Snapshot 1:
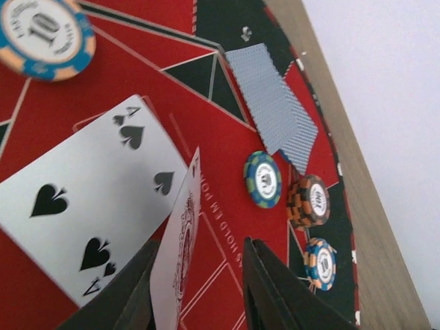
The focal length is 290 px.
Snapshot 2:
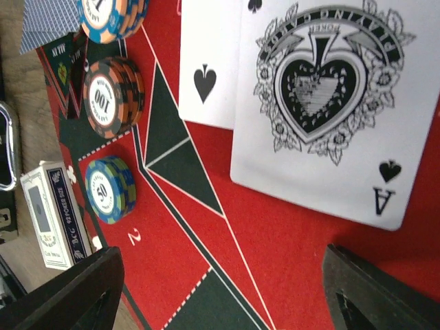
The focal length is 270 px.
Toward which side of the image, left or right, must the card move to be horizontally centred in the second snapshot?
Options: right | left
left
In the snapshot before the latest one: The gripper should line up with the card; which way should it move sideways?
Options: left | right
left
